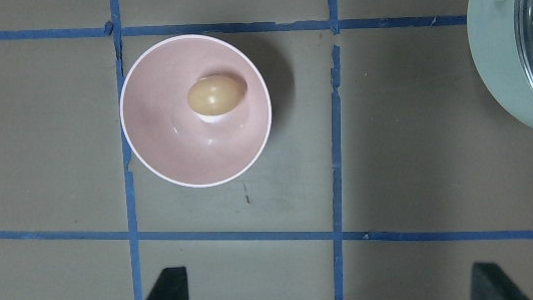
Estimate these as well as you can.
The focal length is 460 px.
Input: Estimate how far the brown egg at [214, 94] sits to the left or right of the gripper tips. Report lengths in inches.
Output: left 3.5
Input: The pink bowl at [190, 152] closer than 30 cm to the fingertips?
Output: No
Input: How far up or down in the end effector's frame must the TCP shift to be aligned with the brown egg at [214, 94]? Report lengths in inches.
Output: up 1.6
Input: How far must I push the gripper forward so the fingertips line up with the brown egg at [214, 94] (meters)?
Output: 0.321
